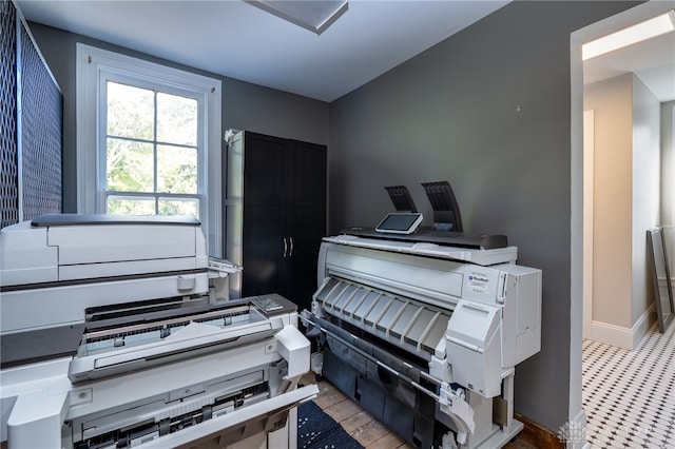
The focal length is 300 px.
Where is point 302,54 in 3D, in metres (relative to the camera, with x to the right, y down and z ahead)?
(-0.30, -1.47, 2.62)

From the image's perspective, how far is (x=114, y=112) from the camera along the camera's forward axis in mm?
2584

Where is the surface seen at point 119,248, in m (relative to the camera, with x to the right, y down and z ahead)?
(-0.99, 0.11, 1.39)

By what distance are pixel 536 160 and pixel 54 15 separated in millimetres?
3394

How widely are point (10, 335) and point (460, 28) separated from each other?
2946 millimetres

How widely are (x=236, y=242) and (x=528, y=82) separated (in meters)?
2.51

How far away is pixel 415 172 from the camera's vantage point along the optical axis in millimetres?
2648

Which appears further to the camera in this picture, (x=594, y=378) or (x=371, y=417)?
(x=594, y=378)

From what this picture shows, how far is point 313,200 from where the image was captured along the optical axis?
10.2 ft

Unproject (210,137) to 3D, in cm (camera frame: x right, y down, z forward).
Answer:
(-124, -85, 298)

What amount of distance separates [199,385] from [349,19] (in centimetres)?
233

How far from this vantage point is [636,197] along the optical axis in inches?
120

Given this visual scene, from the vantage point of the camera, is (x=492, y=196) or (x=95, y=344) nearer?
(x=95, y=344)

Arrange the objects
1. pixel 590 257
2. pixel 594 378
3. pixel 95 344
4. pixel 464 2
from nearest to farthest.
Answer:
pixel 95 344 < pixel 464 2 < pixel 594 378 < pixel 590 257

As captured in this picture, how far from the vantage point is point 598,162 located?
318 cm

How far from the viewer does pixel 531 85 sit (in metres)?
1.89

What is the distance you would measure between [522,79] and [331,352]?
2323 mm

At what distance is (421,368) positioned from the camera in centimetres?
173

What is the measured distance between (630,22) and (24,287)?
2955 millimetres

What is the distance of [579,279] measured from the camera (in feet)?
5.77

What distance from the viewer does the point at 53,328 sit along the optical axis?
1.03 meters

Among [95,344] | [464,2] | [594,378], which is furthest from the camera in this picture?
[594,378]

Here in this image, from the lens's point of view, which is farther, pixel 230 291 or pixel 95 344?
pixel 230 291
